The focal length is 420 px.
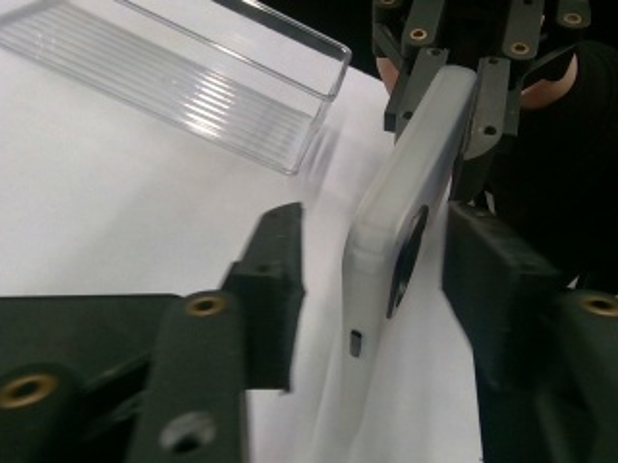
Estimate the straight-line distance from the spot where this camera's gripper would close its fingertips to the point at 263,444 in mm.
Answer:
128

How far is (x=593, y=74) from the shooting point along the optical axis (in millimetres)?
245

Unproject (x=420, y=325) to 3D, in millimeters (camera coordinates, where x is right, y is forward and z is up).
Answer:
(74, 273, -62)

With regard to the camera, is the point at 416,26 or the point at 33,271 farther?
the point at 33,271

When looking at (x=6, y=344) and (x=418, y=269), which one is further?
(x=418, y=269)

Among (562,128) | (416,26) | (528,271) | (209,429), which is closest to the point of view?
(209,429)

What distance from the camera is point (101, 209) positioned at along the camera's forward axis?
0.804ft

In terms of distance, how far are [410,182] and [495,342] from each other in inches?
1.69

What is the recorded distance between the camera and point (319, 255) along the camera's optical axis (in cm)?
28.2

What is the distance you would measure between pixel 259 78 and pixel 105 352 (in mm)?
292

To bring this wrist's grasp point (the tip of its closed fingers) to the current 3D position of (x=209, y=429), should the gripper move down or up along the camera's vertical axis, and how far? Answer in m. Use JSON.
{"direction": "down", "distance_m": 0.016}

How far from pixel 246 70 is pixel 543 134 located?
0.266 meters

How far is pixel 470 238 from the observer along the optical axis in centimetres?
9.5

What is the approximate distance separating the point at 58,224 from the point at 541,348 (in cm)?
23.6

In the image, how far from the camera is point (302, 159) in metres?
0.336

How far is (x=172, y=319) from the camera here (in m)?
0.069

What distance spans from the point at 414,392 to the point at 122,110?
0.891 ft

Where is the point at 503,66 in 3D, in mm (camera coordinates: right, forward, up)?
(68, 142, 58)

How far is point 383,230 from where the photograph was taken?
0.314 feet

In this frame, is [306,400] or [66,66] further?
[66,66]

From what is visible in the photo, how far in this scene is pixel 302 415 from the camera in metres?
0.208

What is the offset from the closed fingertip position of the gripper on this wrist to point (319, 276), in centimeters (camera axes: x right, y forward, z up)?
(-0.9, 15.8, -2.3)

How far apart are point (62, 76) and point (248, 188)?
15.5 cm

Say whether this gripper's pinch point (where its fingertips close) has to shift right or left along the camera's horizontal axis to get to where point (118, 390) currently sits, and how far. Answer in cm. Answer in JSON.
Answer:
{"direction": "left", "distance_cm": 4.5}

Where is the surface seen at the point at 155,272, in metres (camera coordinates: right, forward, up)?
(-0.083, 0.231, -0.023)

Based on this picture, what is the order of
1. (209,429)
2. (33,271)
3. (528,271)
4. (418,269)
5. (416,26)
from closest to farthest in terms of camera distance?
(209,429) < (528,271) < (416,26) < (33,271) < (418,269)

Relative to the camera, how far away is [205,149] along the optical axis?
30.9cm
